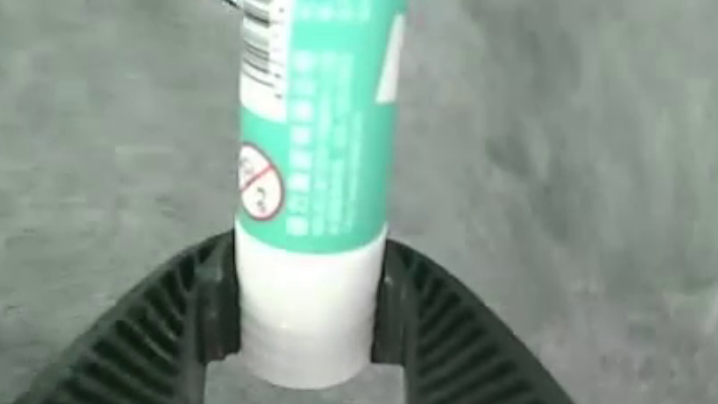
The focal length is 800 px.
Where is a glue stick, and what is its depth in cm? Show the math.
Location: (317, 29)
Opposite edges: (242, 41), (400, 56)
Apparent size = √((400 - 242)² + (56 - 41)²) = 159 px
Actual size ≈ 2.0 cm
Distance from the camera = focal length · actual size / apparent size = 800 · 2.0 / 159 = 10.1 cm
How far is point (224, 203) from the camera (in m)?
0.236
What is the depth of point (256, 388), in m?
0.245
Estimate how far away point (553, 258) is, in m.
0.247
